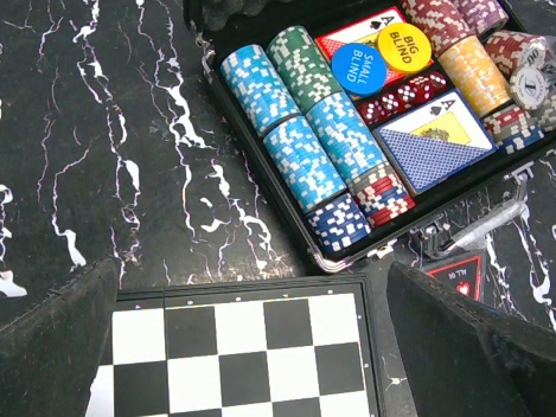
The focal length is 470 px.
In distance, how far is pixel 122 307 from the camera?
32.5 cm

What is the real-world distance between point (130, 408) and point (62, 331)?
0.232 metres

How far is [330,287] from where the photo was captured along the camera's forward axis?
1.174ft

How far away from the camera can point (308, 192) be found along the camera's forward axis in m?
0.353

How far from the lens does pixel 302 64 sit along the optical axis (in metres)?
0.380

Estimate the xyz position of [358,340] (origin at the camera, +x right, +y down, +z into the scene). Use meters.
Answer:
(0.060, 0.100, 0.351)

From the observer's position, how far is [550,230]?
1.426 feet

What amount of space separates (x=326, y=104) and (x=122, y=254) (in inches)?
7.84

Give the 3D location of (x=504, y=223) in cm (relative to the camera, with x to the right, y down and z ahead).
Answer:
(20.1, 1.3, 41.9)

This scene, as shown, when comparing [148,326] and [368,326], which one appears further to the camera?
[368,326]

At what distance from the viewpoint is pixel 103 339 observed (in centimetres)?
13.7

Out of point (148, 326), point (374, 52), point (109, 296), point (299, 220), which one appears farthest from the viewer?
point (374, 52)

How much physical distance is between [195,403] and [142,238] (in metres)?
0.130

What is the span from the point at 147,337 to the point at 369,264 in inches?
7.36

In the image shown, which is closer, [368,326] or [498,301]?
[368,326]

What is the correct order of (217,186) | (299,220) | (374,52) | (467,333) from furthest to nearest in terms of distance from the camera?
(374,52)
(217,186)
(299,220)
(467,333)

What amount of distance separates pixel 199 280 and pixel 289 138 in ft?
0.429

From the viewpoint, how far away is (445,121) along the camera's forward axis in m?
0.406

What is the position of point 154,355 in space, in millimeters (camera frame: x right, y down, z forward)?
(-87, 104, 320)

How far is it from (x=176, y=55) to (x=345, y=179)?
18.9 centimetres

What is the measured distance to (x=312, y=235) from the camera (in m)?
0.356

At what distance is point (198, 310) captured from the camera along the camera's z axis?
0.334 m

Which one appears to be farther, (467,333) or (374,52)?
(374,52)
